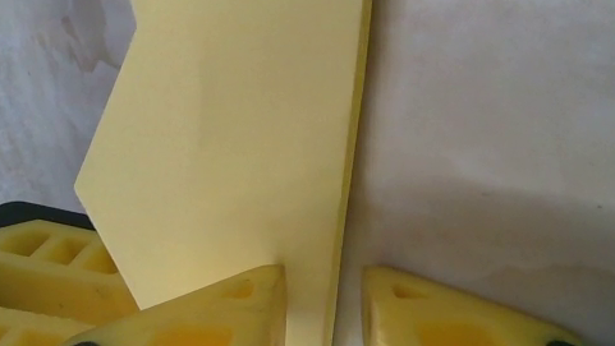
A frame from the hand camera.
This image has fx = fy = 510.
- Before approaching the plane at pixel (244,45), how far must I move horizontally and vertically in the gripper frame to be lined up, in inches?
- 0.6 in left, 1.7 in up
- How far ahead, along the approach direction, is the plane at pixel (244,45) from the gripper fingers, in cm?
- 1.5 cm
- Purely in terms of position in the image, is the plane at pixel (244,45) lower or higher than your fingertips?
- higher
